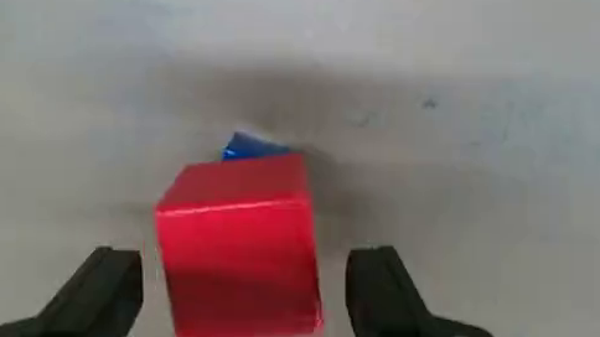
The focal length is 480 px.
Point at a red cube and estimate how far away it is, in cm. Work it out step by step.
Pixel: (243, 280)
Edge pixels: (162, 258), (314, 242)
Size in the image = √((314 − 162)² + (258 − 242)²) = 153 px
Physical size ≈ 4.7 cm
Distance = focal length × physical size / size in the image = 480 × 4.7 / 153 = 14.7 cm
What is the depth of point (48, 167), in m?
0.26
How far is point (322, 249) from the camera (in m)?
0.26
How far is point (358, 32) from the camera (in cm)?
24.4
